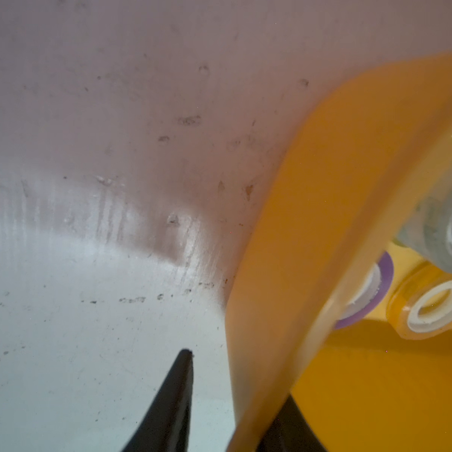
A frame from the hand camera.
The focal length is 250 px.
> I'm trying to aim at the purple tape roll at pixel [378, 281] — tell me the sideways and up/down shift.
right: 84mm; up: 3mm
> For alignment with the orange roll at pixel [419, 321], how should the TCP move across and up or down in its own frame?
right: 124mm; down: 33mm
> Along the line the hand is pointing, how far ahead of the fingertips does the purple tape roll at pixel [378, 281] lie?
43mm
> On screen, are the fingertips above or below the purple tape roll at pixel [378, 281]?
below
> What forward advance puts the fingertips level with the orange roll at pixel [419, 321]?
52mm
